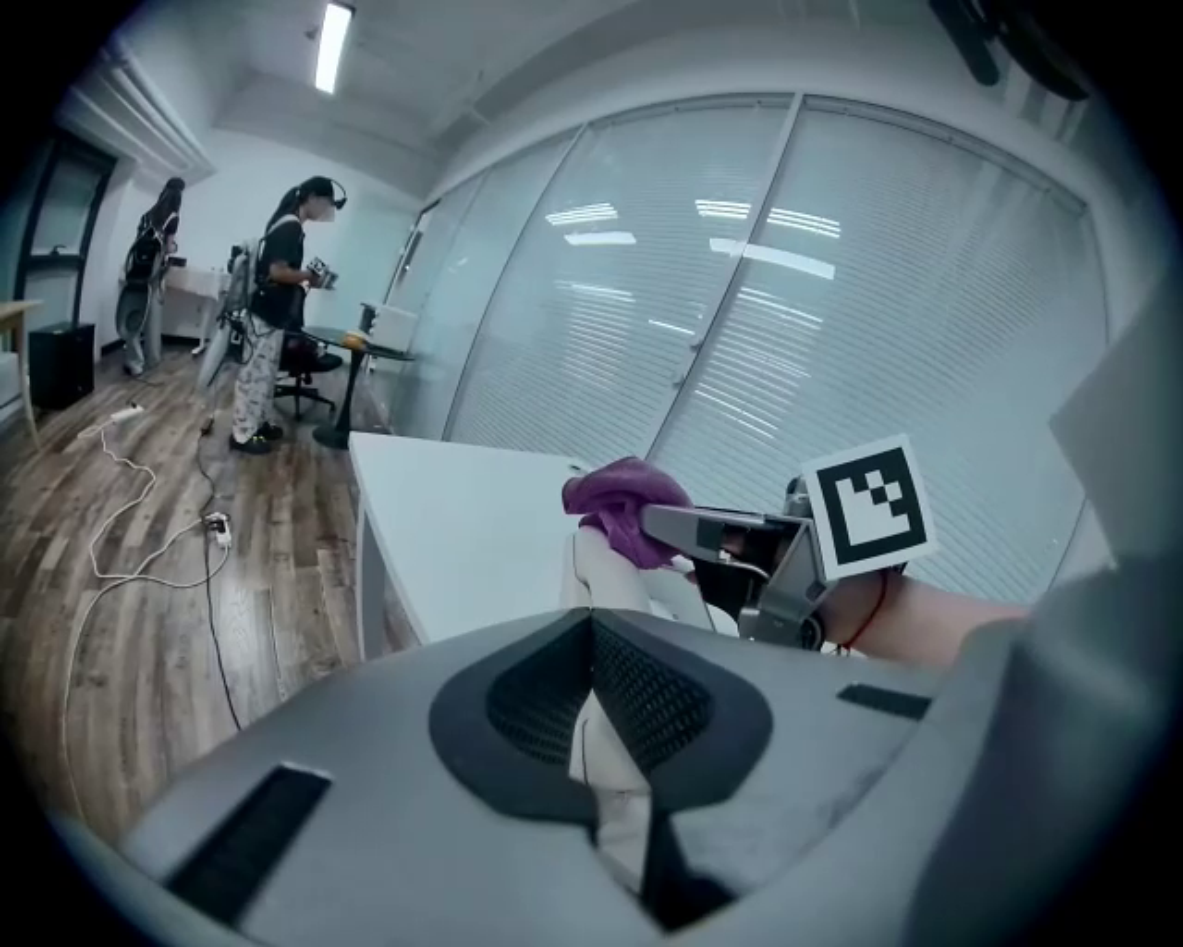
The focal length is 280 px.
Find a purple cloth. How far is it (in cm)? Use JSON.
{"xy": [614, 494], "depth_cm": 23.5}
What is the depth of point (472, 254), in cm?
141.9
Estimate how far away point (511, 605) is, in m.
0.237
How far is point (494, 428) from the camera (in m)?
1.151
